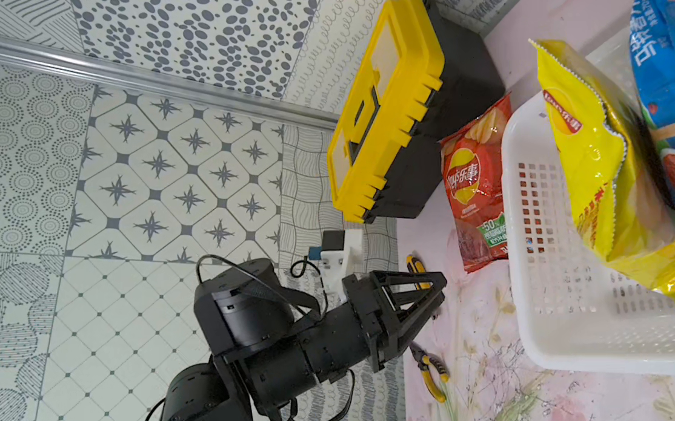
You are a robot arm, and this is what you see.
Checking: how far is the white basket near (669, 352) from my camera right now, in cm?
25.7 centimeters, roughly.

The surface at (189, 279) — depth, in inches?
That's 32.6 inches.

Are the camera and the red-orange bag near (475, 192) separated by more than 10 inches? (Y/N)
Y.

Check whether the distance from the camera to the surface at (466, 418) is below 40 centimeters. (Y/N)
N.

